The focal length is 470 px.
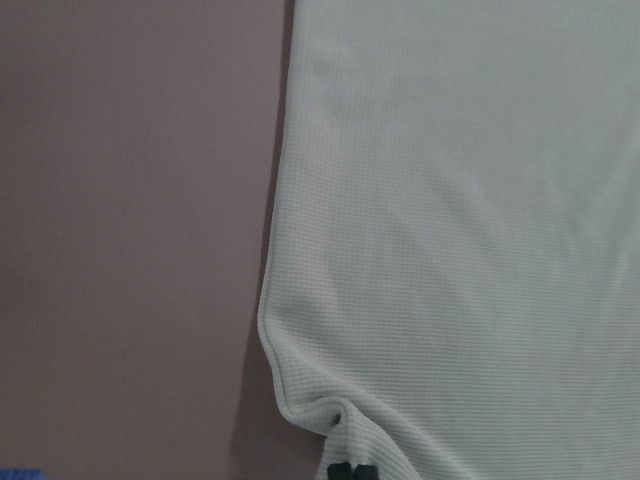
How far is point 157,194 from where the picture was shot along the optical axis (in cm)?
19.7

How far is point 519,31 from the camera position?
0.260 meters

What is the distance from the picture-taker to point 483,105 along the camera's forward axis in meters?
0.247

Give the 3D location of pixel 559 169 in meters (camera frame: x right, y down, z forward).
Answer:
(0.132, -0.040, 0.256)

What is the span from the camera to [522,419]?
0.229m

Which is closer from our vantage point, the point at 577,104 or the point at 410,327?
the point at 410,327

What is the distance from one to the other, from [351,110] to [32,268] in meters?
0.153

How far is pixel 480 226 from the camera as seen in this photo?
0.237 metres

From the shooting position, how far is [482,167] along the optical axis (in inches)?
9.54

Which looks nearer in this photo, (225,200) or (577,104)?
(225,200)

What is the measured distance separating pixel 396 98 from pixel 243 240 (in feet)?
0.344

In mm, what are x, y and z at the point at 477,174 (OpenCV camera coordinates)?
(81, -35, 241)

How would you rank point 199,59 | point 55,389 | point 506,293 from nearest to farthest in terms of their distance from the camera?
1. point 55,389
2. point 199,59
3. point 506,293

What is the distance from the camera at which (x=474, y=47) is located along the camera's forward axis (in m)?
0.250

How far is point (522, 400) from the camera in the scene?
0.231 m

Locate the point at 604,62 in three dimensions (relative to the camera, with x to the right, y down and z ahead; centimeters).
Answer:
(16.9, -10.8, 27.6)

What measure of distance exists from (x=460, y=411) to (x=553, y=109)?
17.2 centimetres

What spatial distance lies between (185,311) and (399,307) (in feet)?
0.317

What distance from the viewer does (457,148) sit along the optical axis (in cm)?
23.9

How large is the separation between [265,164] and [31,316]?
112 mm

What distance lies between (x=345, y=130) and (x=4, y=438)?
187mm

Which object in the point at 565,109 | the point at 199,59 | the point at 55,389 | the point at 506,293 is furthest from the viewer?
the point at 565,109

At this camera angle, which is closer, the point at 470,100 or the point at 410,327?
the point at 410,327
